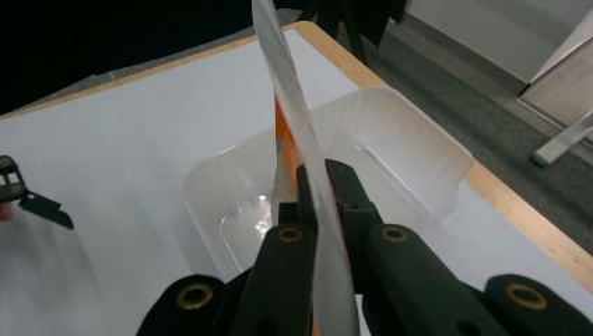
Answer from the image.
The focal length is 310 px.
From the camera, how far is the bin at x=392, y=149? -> 0.351 m
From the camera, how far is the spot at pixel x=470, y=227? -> 0.336 m
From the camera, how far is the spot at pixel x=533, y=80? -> 1.439 m
